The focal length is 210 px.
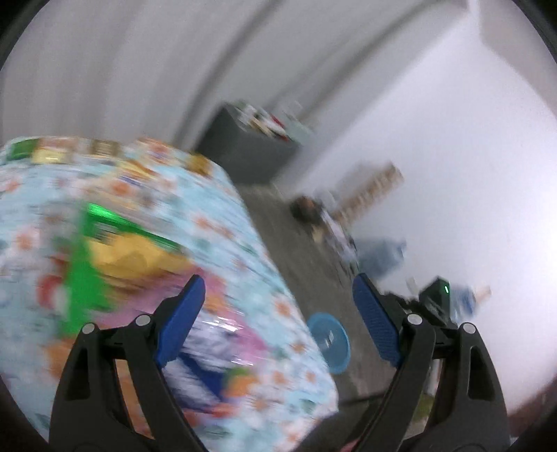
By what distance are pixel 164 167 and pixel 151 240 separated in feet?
0.734

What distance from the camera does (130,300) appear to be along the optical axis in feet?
0.458

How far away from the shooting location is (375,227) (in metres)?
1.758

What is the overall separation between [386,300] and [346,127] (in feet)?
4.907

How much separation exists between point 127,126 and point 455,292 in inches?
99.78

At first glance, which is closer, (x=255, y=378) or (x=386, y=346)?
(x=386, y=346)

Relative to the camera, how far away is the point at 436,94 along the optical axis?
124.9cm

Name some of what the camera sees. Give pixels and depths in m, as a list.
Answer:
- bright wrappers (115, 250): 0.157 m
- flowery cloth (244, 243): 0.391 m

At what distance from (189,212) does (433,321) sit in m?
0.451

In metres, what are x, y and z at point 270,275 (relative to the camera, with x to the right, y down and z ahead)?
(-0.017, 0.098, 0.385)

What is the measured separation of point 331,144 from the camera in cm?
142.2

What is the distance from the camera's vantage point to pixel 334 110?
1381 mm

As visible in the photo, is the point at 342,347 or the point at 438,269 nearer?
the point at 342,347

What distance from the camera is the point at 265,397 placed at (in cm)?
21.5

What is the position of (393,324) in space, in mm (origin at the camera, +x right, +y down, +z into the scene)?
(46, 41, 70)

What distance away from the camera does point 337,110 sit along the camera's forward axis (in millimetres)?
1363

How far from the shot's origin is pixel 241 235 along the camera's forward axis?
0.402 meters

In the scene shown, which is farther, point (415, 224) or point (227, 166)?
point (415, 224)
